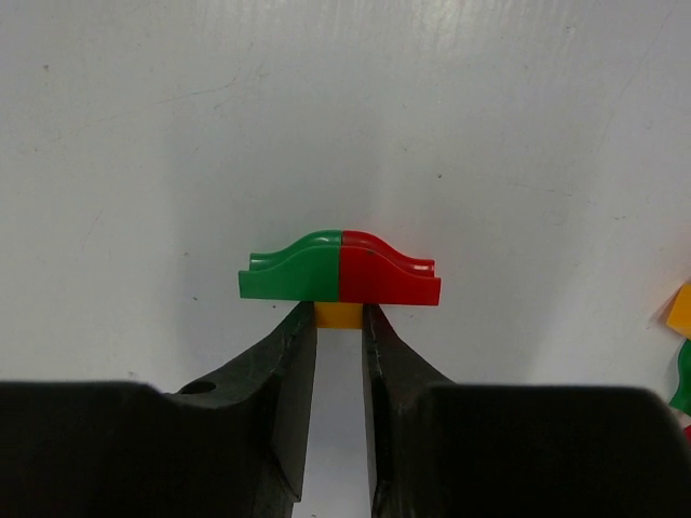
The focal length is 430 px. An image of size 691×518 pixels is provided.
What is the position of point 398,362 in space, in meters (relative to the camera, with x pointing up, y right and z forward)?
(-0.022, 0.009, 0.090)

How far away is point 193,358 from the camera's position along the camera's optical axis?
16.4cm

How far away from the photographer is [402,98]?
125mm

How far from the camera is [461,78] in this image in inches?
4.82

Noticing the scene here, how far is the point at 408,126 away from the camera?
0.13 metres

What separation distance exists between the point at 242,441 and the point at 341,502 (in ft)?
0.54

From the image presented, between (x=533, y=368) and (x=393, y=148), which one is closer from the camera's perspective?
(x=393, y=148)

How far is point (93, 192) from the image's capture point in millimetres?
139

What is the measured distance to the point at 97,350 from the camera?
0.537ft

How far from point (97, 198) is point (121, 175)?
0.01 metres

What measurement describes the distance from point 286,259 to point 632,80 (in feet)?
0.38

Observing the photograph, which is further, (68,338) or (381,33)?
(68,338)

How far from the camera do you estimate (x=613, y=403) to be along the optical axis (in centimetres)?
3.3

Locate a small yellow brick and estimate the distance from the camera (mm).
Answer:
(338, 314), 145 mm

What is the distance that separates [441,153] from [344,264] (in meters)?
0.05

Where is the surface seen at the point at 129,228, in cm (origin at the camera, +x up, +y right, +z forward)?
(1.0, -7.7, 14.3)

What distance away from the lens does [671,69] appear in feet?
0.39

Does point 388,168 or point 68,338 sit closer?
point 388,168
